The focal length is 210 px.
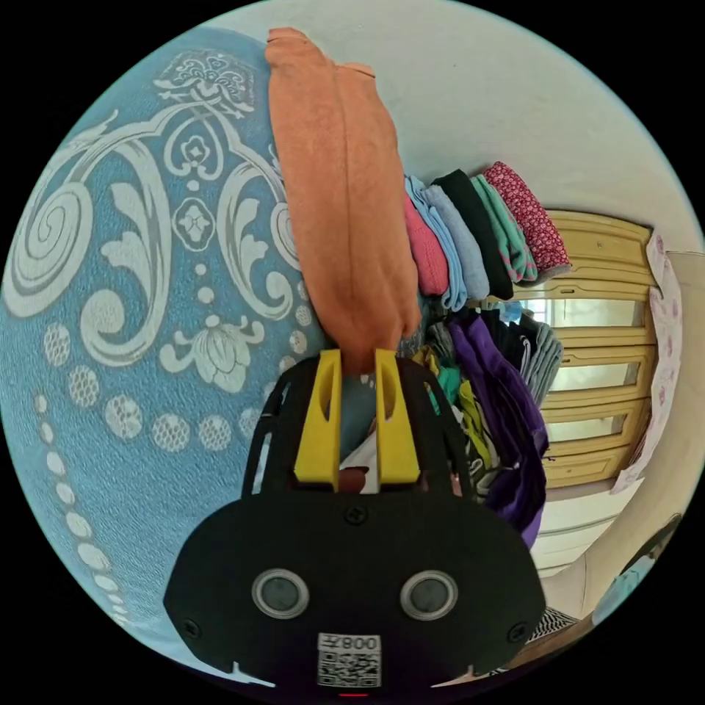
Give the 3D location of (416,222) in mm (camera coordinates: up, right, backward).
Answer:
(386, 176, -498)

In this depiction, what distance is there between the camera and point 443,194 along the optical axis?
0.456m

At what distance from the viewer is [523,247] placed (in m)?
0.458

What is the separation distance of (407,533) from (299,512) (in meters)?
0.030

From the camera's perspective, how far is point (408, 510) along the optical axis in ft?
0.157

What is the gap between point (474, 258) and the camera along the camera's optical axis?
0.497 m

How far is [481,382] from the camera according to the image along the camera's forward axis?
0.267 meters

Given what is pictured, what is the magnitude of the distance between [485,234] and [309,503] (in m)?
0.705

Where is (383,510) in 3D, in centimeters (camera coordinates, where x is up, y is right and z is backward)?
(-4.2, 0.8, -4.8)

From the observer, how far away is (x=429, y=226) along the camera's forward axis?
1.636 feet

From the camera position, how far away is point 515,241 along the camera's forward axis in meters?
0.443

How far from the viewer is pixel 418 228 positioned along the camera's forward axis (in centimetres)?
50.3

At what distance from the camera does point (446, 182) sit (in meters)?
0.444

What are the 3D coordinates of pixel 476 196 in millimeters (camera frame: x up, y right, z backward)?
(478, 357, -431)
